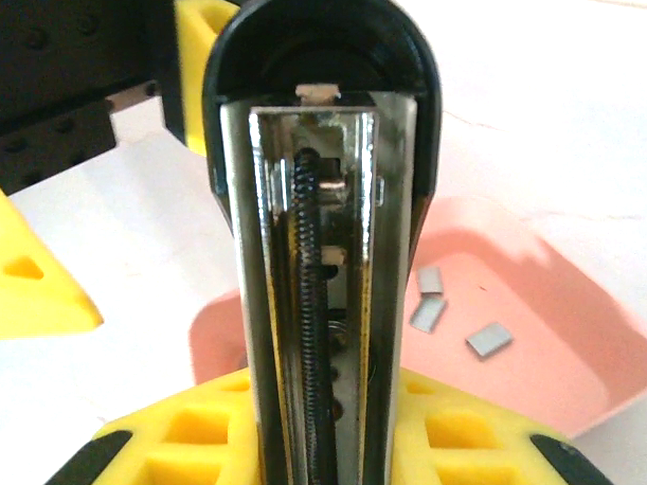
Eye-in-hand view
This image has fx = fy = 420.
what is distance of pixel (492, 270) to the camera 9.8 inches
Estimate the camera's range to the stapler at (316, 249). 2.1 inches
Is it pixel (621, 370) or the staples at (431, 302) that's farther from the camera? the staples at (431, 302)
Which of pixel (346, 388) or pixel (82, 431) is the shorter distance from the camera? pixel (346, 388)
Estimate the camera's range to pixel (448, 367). 8.4 inches
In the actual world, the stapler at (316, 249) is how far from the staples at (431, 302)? 7.9 inches
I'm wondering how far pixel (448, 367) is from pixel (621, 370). 2.9 inches
